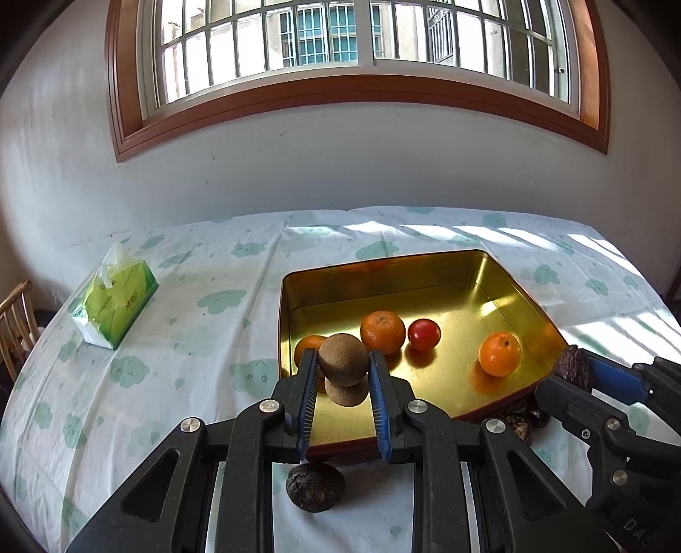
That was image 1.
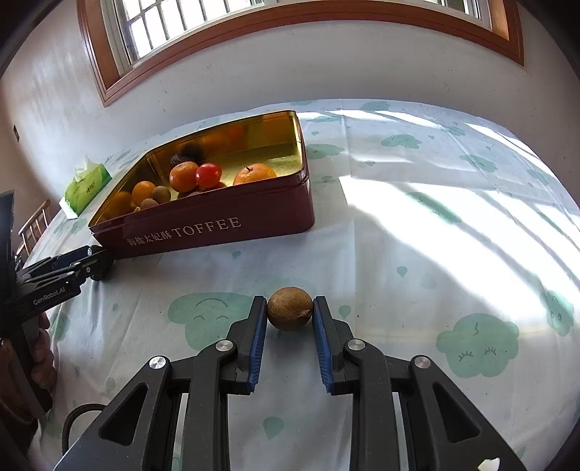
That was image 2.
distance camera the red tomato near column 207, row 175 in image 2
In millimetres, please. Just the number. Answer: 227
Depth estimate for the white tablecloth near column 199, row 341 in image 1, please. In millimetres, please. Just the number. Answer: 254
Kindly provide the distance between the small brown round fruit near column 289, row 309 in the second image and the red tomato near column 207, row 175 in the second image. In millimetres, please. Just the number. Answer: 185
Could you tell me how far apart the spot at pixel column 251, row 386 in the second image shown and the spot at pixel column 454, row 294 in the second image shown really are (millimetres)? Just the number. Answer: 132
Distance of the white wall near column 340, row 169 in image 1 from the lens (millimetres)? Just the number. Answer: 573
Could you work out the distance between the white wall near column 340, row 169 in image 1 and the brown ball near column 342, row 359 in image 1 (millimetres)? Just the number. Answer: 558
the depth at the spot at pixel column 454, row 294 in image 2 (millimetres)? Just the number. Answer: 114
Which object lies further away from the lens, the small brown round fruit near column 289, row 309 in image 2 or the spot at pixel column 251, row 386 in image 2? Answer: small brown round fruit near column 289, row 309 in image 2
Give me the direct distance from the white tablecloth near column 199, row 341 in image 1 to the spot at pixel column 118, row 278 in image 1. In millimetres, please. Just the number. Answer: 166
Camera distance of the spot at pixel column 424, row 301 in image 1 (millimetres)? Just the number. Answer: 287
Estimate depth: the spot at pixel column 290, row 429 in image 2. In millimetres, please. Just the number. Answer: 86
